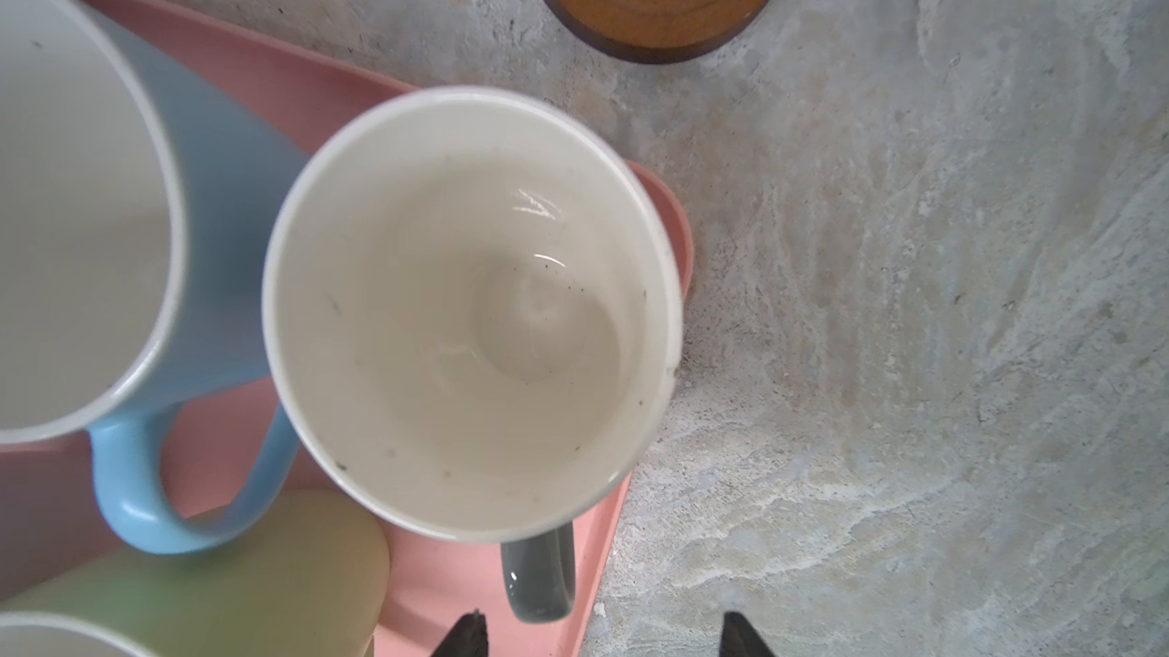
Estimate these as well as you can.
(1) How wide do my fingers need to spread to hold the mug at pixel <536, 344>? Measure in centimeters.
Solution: 8.0
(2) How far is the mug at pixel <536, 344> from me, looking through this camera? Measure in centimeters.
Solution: 17.1
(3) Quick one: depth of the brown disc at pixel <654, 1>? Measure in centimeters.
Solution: 16.9
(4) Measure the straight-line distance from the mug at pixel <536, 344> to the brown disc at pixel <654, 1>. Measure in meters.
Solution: 0.126
